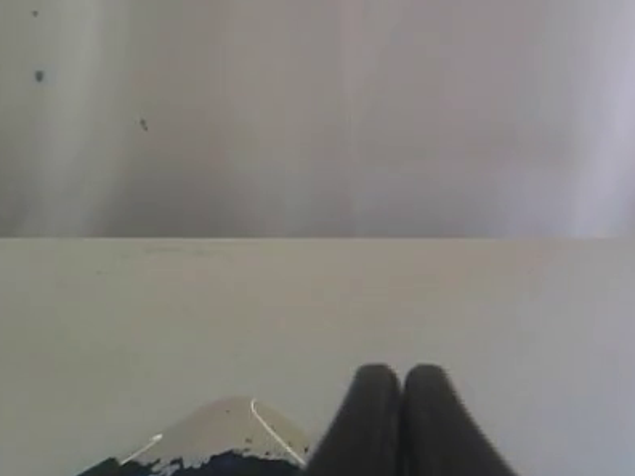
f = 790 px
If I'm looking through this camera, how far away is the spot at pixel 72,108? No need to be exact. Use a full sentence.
From where the picture was taken, the spot at pixel 72,108 is about 87 cm away.
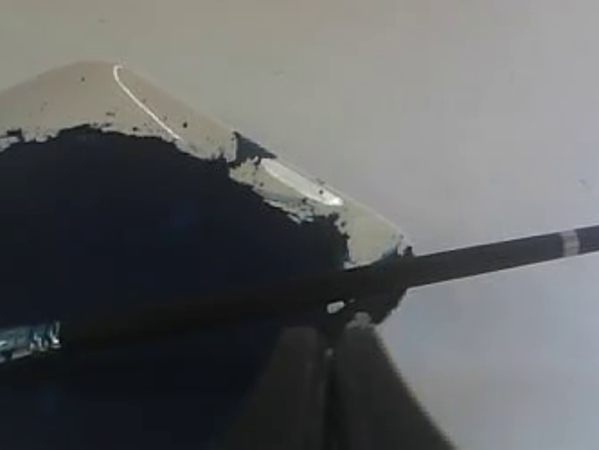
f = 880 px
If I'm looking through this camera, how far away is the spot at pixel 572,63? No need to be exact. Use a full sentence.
From where the picture was taken, the spot at pixel 572,63 is about 52 cm away.
